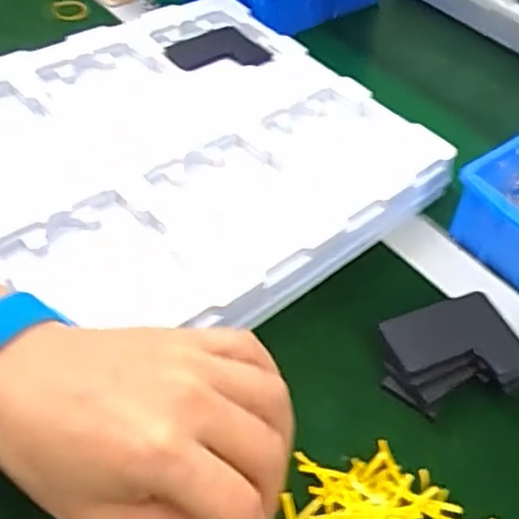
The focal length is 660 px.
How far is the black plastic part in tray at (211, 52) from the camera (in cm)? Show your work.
Endpoints: (166, 56), (267, 49)
Real size ≈ 8.6 cm
Size in pixels = √((267 - 166)² + (56 - 49)²) = 101 px
Distance from the camera = focal length × real size / size in pixels = 660 × 8.6 / 101 = 56.2 cm
